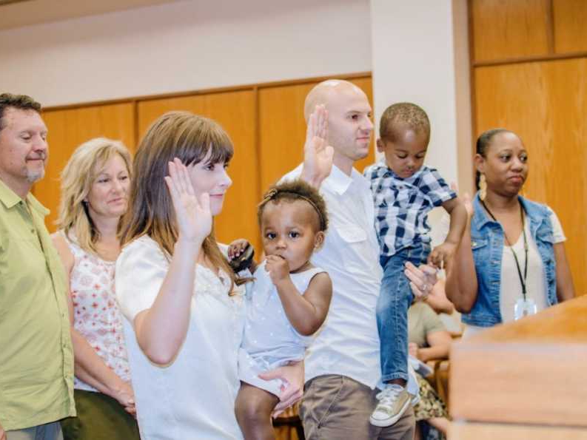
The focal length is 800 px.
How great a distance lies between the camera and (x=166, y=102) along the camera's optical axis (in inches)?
282

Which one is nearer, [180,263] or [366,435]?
[180,263]

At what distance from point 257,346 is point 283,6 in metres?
5.08

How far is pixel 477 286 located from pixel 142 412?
1914mm

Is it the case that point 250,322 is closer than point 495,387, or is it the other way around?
point 495,387

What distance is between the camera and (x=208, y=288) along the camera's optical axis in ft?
6.07

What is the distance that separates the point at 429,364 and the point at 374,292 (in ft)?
7.31

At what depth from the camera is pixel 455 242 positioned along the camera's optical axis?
120 inches

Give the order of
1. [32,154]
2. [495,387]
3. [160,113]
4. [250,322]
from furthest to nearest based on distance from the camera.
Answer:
[160,113], [32,154], [250,322], [495,387]

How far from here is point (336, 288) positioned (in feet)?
8.96

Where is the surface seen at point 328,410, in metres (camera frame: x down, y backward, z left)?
(0.63, -2.63, -0.11)

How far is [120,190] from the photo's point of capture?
306cm

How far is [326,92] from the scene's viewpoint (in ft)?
9.54

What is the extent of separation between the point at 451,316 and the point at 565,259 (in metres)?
2.04

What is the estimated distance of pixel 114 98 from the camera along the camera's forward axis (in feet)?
24.2

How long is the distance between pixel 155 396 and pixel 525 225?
2180 millimetres

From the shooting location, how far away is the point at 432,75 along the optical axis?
5.61 metres

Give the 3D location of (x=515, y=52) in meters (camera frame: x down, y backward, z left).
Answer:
(-1.23, -5.86, -1.62)

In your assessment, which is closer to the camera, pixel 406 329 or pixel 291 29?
pixel 406 329

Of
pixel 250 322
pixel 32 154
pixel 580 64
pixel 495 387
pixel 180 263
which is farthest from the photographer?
pixel 580 64

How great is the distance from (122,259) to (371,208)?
52.2 inches

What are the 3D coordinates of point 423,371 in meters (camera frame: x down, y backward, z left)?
(0.86, -4.54, -0.74)

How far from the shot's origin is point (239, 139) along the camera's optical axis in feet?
22.5
